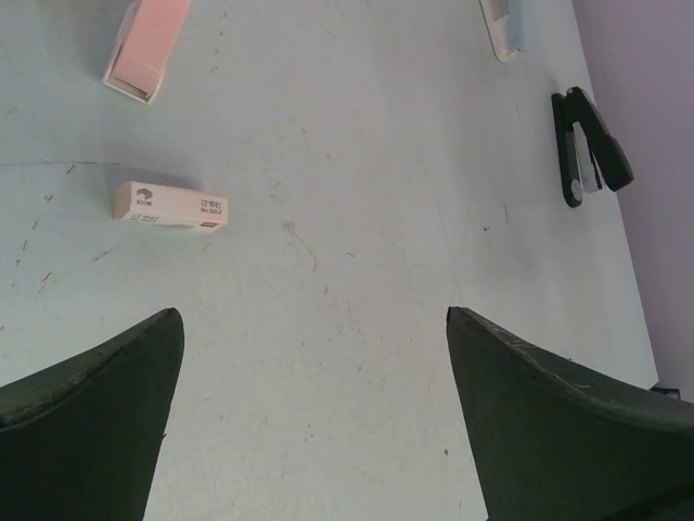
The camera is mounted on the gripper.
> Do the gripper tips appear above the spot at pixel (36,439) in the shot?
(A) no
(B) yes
(B)
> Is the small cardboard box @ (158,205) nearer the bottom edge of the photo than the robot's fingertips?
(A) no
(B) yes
(A)
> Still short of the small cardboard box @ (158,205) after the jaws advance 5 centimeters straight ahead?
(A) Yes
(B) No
(A)
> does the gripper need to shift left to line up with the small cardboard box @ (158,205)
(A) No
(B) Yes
(B)
